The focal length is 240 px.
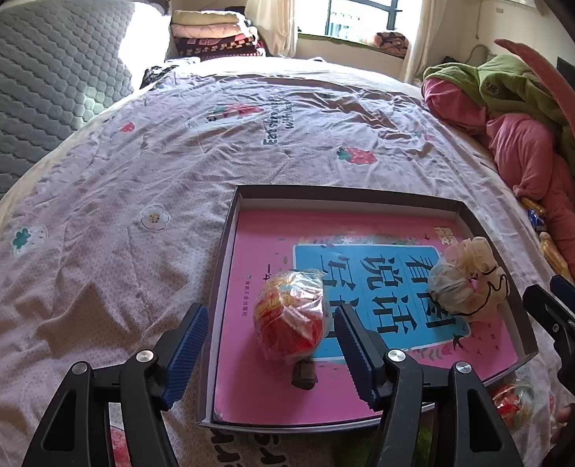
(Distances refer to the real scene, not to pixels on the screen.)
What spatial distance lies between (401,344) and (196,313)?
15.8 centimetres

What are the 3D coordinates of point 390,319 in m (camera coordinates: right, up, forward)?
(0.088, -0.071, 0.182)

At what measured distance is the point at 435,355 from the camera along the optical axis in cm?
15.6

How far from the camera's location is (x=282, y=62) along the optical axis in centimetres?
107.6

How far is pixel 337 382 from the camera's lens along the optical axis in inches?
5.71

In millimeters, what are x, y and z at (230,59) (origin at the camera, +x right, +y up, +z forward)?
(-311, 1022, 1119)

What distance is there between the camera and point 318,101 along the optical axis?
550mm

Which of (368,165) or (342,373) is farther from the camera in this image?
(368,165)

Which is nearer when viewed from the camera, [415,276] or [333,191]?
[415,276]

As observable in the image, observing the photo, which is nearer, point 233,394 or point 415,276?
point 233,394

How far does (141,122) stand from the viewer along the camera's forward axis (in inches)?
16.32

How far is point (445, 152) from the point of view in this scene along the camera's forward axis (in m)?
0.451

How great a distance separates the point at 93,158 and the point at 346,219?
439 millimetres

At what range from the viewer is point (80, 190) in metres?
0.263

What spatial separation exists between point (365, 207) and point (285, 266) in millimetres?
124

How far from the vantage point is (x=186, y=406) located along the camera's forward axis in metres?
0.125

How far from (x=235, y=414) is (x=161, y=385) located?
0.311ft

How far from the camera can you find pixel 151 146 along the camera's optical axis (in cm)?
34.2

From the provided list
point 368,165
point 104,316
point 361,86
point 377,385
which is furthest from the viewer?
point 361,86

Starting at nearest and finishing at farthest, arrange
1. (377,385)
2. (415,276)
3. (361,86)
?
(377,385) < (415,276) < (361,86)

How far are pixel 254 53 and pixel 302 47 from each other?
99.2cm

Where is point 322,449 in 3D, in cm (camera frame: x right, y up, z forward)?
(2.6, -14.0, 11.0)

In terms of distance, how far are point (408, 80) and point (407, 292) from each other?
2.859 meters
